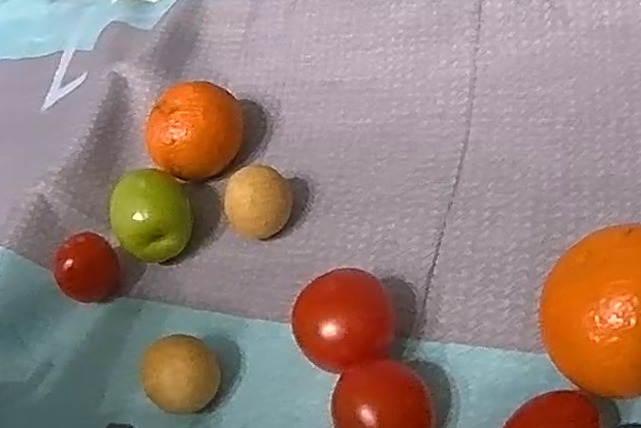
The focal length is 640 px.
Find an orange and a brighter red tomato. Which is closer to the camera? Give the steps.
Orange: pixel (630, 298), depth ≈ 14.0 cm
Brighter red tomato: pixel (378, 405), depth ≈ 16.2 cm
Compare the depths: 14.0 < 16.2
Answer: orange
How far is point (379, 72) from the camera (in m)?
0.259
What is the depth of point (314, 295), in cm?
18.4
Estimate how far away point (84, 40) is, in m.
0.373
